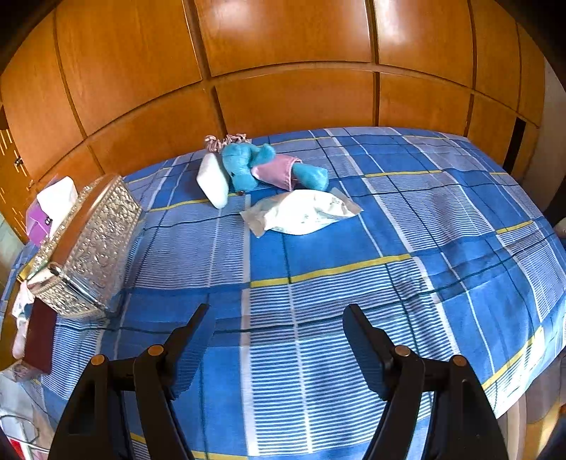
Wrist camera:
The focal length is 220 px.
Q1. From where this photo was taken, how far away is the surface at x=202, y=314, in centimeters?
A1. I'd estimate 9.9 cm.

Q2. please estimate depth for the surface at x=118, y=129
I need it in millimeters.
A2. That's 382 mm.

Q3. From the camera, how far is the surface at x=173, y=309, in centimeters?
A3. 19.0 cm from the camera.

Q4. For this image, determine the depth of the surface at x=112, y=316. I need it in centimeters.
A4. About 18.0 cm.

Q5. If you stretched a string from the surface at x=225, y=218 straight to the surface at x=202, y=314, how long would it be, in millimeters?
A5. My estimate is 192 mm.

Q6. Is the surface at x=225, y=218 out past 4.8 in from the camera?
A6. yep

